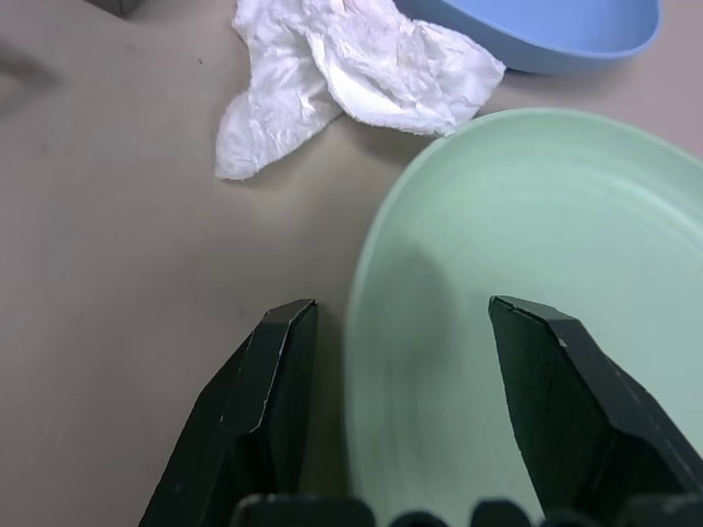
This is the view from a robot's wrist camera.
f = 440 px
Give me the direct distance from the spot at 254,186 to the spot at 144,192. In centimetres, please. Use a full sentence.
A string stretched from the spot at 254,186 to the spot at 144,192 would measure 2.7cm.

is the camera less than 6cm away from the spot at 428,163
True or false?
False.

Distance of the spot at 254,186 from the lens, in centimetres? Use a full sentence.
The camera depth at the spot at 254,186 is 11.6cm.

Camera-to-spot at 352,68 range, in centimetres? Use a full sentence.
In this image, the depth of the spot at 352,68 is roughly 12.9cm.

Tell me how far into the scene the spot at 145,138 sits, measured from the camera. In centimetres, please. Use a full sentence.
Relative to the camera, the spot at 145,138 sits at a depth of 11.3cm.

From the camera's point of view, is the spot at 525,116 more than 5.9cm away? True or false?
True.

